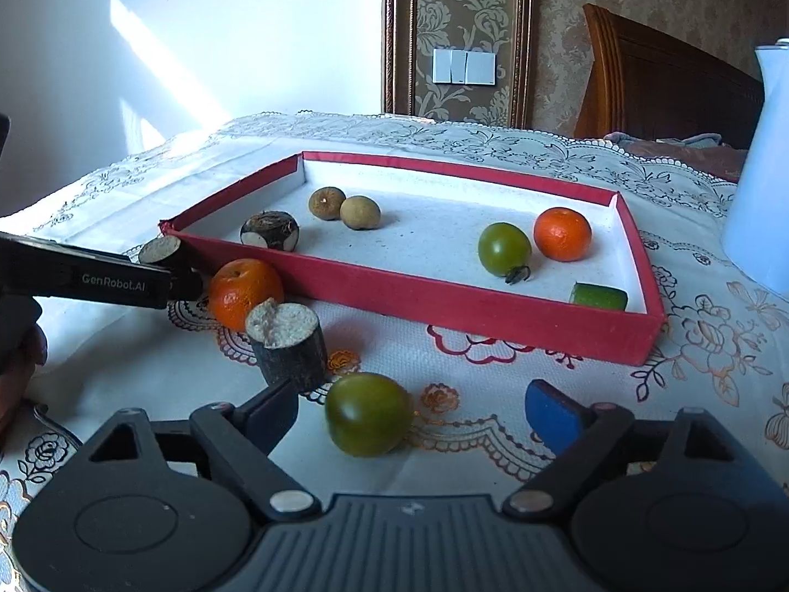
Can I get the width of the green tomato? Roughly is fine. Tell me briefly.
It's about 33 millimeters across.

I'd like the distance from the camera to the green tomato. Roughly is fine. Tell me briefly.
Maybe 144 millimeters.

